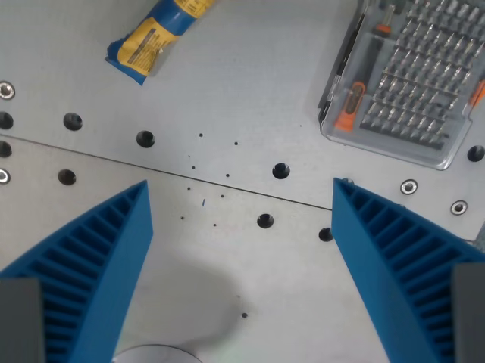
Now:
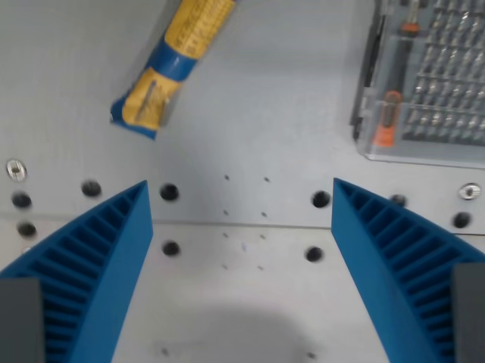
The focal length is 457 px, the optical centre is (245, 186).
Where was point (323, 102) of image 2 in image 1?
[299, 82]
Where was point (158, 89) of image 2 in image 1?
[155, 37]
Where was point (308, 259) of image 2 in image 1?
[260, 224]
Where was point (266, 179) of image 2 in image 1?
[236, 143]
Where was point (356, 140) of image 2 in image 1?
[321, 121]
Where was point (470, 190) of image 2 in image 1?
[410, 187]
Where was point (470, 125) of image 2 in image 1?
[420, 125]
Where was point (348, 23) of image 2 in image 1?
[332, 15]
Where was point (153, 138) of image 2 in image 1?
[141, 84]
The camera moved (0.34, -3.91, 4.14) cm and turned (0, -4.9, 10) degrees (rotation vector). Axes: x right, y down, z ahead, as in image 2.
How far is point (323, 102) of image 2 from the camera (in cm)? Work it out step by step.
Match in image 1: (299, 82)
Lens distortion: small
Without the rotation = (299, 82) rotated by (0, 4.9, -10) degrees = (320, 69)
Parallax in y = 69 - 102 = -33 px
Pixels from centre = 69 - 186 = -117 px
Depth = (focal length * move down - pixels from centre * move ahead) / parallax = (457 * (-3.91) - (-117) * 4.14) / (-33) = (-1786.87 - (-484.38)) / (-33) = -1302.49 / (-33) = 39.5 cm
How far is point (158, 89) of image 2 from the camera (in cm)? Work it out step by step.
Match in image 1: (155, 37)
Lens distortion: small
Without the rotation = (155, 37) rotated by (0, 4.9, -10) degrees = (171, 54)
Parallax in y = 54 - 89 = -35 px
Pixels from centre = 54 - 186 = -132 px
Depth = (focal length * move down - pixels from centre * move ahead) / parallax = (457 * (-3.91) - (-132) * 4.14) / (-35) = (-1786.87 - (-546.48)) / (-35) = -1240.39 / (-35) = 35.4 cm
